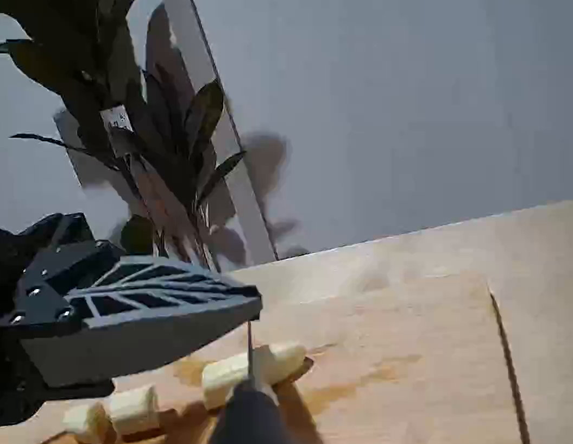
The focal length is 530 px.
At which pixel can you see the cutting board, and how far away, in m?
[408, 402], 0.236 m

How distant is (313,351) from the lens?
1.034 ft

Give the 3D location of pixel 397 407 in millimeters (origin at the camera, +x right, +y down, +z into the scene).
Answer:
(53, 83, 235)

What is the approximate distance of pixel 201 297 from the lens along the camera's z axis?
7.17 inches

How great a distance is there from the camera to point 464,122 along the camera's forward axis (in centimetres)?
154.9

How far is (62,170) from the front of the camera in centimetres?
194.7

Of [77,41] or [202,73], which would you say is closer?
[77,41]

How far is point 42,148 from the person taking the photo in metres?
1.94

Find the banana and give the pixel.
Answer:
(213, 387)

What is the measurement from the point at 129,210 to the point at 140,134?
0.32 meters

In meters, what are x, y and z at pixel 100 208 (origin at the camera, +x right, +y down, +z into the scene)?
(-0.611, -0.059, 1.741)

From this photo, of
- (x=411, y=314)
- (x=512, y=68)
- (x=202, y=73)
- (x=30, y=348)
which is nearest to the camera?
(x=30, y=348)

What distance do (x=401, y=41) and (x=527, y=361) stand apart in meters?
1.40

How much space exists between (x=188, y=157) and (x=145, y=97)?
0.21 meters

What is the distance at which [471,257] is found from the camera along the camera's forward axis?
0.43 meters

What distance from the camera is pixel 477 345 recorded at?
267mm

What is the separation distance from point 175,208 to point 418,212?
0.74m

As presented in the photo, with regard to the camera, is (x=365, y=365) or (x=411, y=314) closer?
(x=365, y=365)

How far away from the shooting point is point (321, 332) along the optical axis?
0.34m
